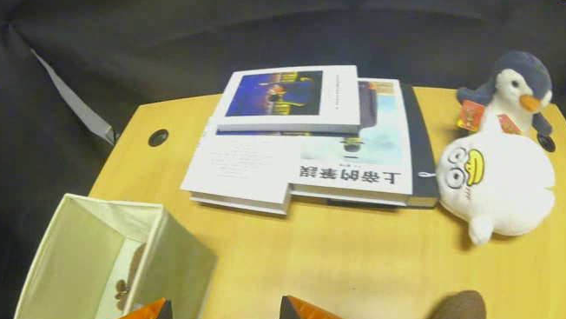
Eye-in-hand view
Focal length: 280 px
the spot at pixel (398,139) z distance from camera - 388 millimetres
nearer the camera, the box at pixel (113,283) or the spot at pixel (345,1) - the box at pixel (113,283)
the spot at pixel (62,149) depth (from camera) - 748 millimetres
spatial distance the spot at pixel (398,139) to the box at pixel (113,283) - 530 millimetres
the spot at pixel (23,295) camera distance - 207 millimetres
farther one between the spot at pixel (371,43) and the spot at pixel (454,222) - the spot at pixel (371,43)
the spot at pixel (213,173) z distance from camera - 414 millimetres
